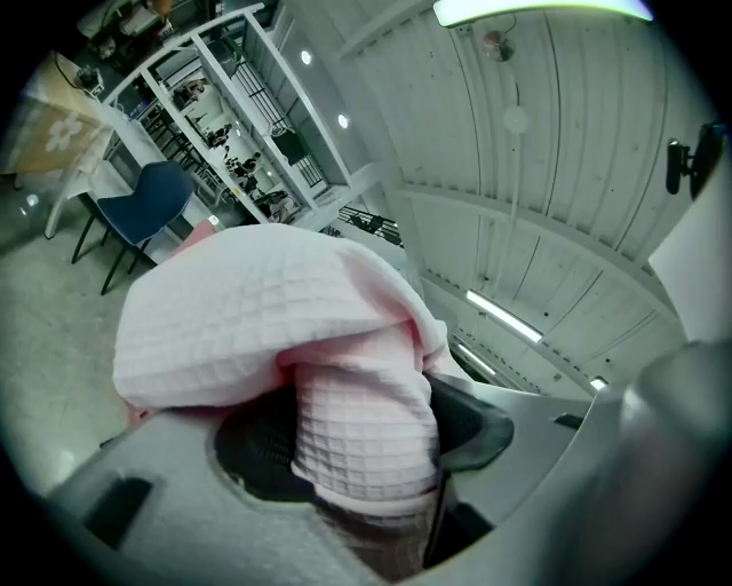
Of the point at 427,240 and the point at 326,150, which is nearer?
the point at 326,150

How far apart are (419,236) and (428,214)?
628 millimetres

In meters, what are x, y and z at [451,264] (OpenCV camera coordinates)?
(1.489, -0.431, 2.823)

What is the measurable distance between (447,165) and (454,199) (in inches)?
15.30

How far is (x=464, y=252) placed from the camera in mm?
2318

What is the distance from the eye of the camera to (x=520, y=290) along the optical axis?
1848mm

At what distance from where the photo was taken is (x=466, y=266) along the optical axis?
2509mm

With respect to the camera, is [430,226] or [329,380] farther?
[430,226]

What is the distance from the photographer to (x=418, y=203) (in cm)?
236.0

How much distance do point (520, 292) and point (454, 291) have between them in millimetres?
1283

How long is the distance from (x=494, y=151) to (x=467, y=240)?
123.6cm

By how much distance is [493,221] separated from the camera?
1.56 meters

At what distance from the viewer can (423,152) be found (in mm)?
1621

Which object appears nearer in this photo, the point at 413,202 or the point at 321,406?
the point at 321,406

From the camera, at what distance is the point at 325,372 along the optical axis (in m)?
0.07

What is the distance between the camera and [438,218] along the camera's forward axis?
7.419 feet

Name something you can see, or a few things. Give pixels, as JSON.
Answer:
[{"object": "cloth", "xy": [353, 422]}]

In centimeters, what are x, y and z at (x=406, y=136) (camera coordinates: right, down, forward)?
(47.2, -178.0, 159.3)
